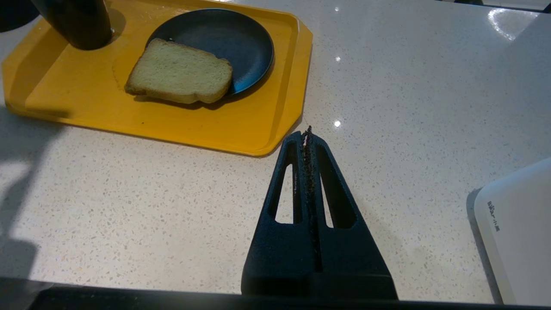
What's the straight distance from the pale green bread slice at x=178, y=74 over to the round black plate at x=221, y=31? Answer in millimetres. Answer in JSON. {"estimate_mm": 136}
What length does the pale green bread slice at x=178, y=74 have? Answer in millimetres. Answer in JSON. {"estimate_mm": 139}
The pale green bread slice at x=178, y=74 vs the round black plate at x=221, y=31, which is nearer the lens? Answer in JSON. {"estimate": "pale green bread slice"}
